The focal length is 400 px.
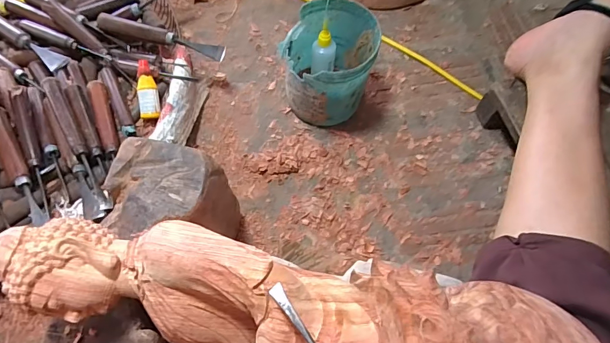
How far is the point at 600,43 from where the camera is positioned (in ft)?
1.421

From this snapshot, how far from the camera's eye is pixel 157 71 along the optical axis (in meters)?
0.504

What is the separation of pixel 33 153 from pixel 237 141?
0.247 metres

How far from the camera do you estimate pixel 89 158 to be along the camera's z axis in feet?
1.452

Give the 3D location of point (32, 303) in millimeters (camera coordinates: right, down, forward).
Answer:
(-182, 88, 249)

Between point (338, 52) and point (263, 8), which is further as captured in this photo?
point (263, 8)

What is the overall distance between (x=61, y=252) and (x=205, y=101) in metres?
0.342

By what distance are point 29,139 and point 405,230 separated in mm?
466

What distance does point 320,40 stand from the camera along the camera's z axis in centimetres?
51.7

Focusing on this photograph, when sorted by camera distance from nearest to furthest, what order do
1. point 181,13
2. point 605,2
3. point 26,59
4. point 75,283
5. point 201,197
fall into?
1. point 75,283
2. point 201,197
3. point 605,2
4. point 26,59
5. point 181,13

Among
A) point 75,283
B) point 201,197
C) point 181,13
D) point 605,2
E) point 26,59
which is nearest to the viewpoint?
point 75,283

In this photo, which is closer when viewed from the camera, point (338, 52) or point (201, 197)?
point (201, 197)

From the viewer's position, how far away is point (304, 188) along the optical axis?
515 mm

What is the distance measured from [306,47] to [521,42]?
0.258 m

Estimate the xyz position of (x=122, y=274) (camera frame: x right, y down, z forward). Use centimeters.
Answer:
(-13.2, 7.4, 27.4)

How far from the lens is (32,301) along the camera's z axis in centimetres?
25.0

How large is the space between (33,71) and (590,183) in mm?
666

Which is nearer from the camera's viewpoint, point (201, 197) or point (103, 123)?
point (201, 197)

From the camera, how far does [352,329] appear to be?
9.46 inches

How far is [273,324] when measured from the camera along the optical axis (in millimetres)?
237

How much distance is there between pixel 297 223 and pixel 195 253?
0.261m

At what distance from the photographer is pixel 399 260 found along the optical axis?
0.487 m

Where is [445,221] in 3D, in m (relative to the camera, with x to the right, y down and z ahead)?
(0.171, 0.062, 0.503)
